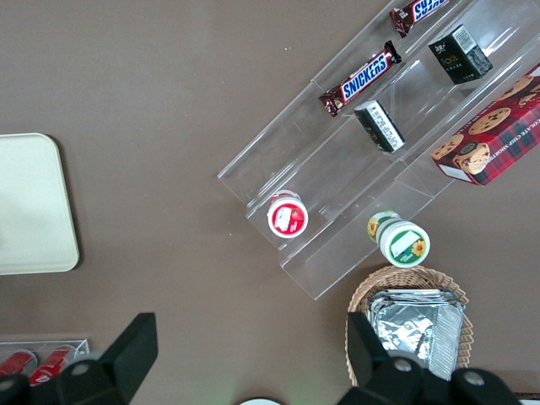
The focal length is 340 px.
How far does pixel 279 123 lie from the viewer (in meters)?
0.576

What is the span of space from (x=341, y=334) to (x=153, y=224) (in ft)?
1.396

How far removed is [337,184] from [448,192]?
20.2 cm

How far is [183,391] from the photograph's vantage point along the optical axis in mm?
700

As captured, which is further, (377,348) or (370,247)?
(370,247)

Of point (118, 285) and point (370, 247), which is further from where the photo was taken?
point (118, 285)

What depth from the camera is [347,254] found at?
1.798 feet

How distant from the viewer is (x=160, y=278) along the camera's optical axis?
0.646 m

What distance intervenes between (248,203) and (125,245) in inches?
9.69

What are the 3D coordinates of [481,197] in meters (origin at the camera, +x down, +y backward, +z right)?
(-0.004, -0.612, 0.375)

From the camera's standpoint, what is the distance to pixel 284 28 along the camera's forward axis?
54.5 cm

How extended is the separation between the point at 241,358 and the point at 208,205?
325 millimetres

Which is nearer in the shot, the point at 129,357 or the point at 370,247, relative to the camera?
the point at 129,357

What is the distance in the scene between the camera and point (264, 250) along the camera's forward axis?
63.4 centimetres

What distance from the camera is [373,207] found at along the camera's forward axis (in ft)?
1.741

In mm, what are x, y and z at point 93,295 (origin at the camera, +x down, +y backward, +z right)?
(187, -656, -354)

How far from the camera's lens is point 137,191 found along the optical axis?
604 millimetres
